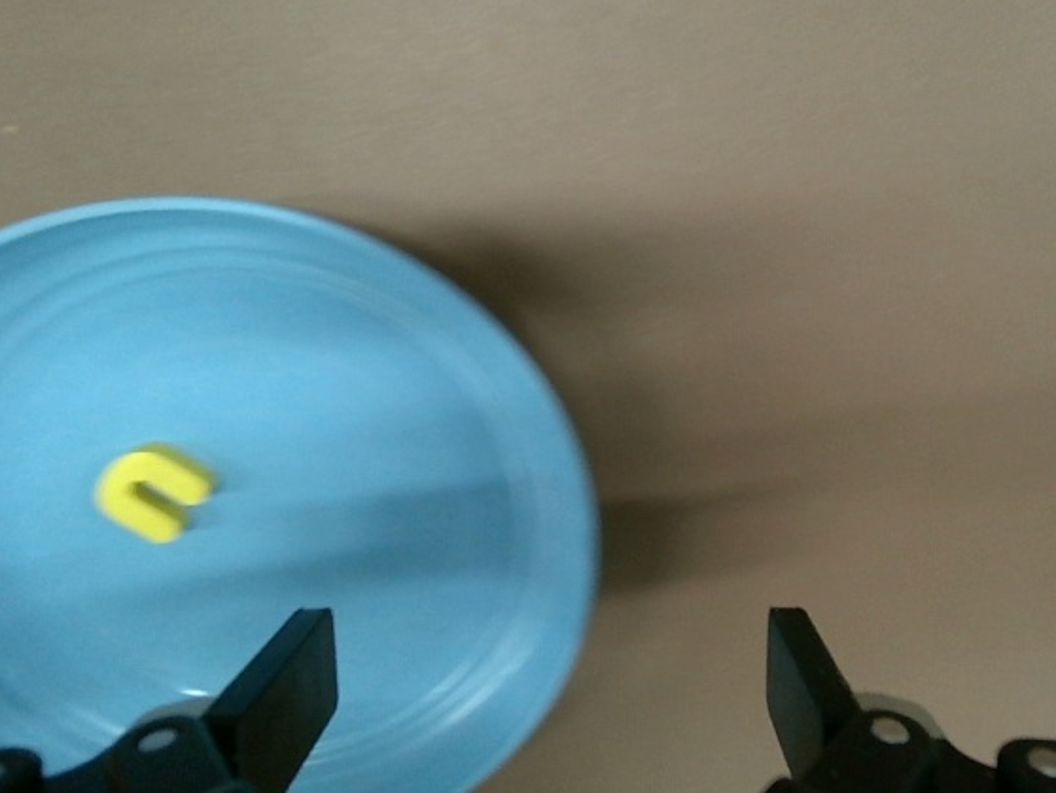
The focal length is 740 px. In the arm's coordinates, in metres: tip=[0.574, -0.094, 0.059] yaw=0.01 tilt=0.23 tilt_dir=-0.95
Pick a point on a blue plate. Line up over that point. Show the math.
Blue plate: at (390, 447)
Going straight down, the gripper lands at: (541, 517)
Gap right in the image ~ -0.042 m
Gap up in the image ~ 0.021 m
Image right, in the arm's axes = (cos(yaw), sin(yaw)) = (cos(0.01), sin(0.01)) = (1.000, 0.010)
Image up, in the arm's axes = (-sin(yaw), cos(yaw)) = (-0.010, 1.000)
Move = gap right * image right + gap up * image up = -0.042 * (1.000, 0.010) + 0.021 * (-0.010, 1.000) = (-0.042, 0.021) m
Target = tip + move = (0.574, -0.094) + (-0.042, 0.021) = (0.532, -0.073) m
Length of the move = sqrt((-0.042)**2 + 0.021**2) = 0.047 m
Lined up to begin with (within 0.02 m)? 0.047 >= 0.02, so no
